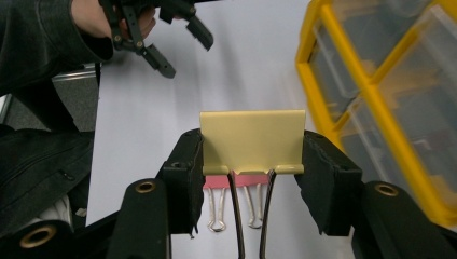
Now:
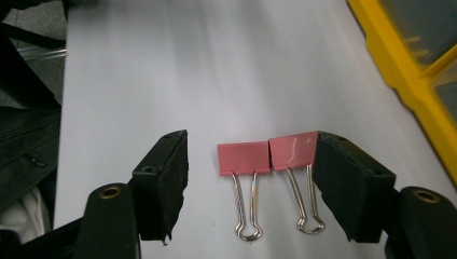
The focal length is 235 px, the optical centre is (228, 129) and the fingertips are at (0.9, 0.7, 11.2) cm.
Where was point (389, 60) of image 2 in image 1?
[317, 117]
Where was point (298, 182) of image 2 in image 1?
[251, 195]
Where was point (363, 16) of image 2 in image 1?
[305, 85]
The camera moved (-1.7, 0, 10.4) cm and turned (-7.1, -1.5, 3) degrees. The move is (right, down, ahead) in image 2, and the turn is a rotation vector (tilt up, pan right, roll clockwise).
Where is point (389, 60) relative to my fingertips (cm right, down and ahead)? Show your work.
Match in image 1: (317, 117)
Lens distortion: small
Without the rotation = (317, 117) rotated by (7.1, 1.5, -3) degrees = (324, 82)
Disparity in x = 324 - 389 = -65 px
Pixels from centre = 324 - 228 = 96 px
Depth = (focal length × move right - pixels from centre × move ahead) / disparity = (235 × (-1.7) - 96 × 10.4) / (-65) = (-399.5 - 998.4) / (-65) = -1397.9 / (-65) = 21.5 cm
Right of the camera ≈ 14.9 cm
Down from the camera ≈ -6.3 cm
From the fingertips = (right, down, depth) - fingertips = (14.9, -6.3, 21.5) - (0.9, 0.7, 11.2) = (14.0, -7.0, 10.3) cm
Between the fingers? no
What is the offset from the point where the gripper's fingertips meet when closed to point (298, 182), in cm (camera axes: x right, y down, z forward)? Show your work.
Match in image 1: (251, 195)
Lens distortion: small
Without the rotation = (251, 195) rotated by (7.1, 1.5, -3) degrees = (259, 163)
Disparity in x = 259 - 298 = -39 px
Pixels from centre = 259 - 228 = 31 px
Depth = (focal length × move right - pixels from centre × move ahead) / disparity = (235 × (-1.7) - 31 × 10.4) / (-39) = (-399.5 - 322.4) / (-39) = -721.9 / (-39) = 18.5 cm
Right of the camera = (x - centre x) × depth / focal length = (298 - 228) × 18.5 / 235 = 5.5 cm
Down from the camera = (y - centre y) × depth / focal length = (182 - 129) × 18.5 / 235 = 4.2 cm
From the fingertips = (right, down, depth) - fingertips = (5.5, 4.2, 18.5) - (0.9, 0.7, 11.2) = (4.6, 3.5, 7.3) cm
Between the fingers? no
